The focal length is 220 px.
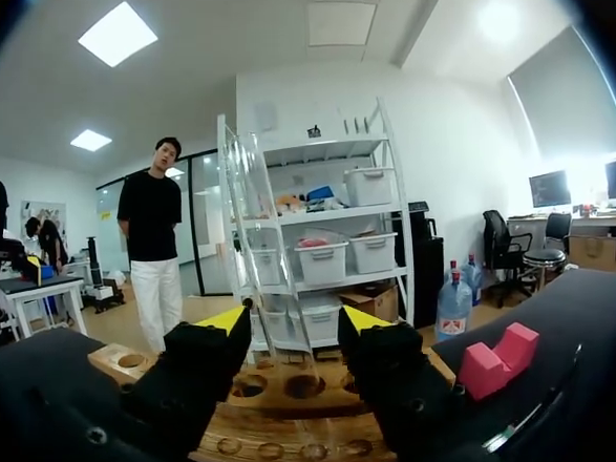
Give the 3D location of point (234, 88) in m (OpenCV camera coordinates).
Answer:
(-0.840, -1.659, 2.092)

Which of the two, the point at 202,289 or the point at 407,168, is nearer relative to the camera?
the point at 407,168

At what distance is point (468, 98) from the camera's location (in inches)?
65.81

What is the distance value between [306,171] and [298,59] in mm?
1205

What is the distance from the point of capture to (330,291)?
1596mm

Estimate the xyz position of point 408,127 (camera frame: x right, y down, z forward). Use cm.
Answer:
(94.7, -95.8, 175.4)

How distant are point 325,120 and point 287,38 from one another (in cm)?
87.7

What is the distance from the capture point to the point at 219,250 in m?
3.23

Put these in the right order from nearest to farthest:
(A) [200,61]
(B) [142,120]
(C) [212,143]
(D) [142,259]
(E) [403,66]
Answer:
(D) [142,259], (A) [200,61], (E) [403,66], (B) [142,120], (C) [212,143]

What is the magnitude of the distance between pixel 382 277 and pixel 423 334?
64.5 centimetres

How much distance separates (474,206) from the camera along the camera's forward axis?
1742 mm

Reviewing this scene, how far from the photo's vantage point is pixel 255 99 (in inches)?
70.71

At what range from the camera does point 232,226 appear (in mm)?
1316

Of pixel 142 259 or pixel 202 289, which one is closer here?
pixel 142 259

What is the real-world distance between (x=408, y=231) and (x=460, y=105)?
1.74m

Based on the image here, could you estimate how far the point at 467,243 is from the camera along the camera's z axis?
1762 millimetres

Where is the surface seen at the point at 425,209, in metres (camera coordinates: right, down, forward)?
(0.976, -0.176, 1.652)

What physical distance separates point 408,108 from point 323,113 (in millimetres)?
846

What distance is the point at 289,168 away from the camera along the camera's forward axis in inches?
71.56

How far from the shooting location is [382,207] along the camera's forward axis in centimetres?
130.6

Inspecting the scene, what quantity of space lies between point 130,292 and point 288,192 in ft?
11.72

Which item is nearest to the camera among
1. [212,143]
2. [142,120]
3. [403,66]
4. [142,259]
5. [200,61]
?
[142,259]

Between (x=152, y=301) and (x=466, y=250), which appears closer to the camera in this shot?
(x=152, y=301)
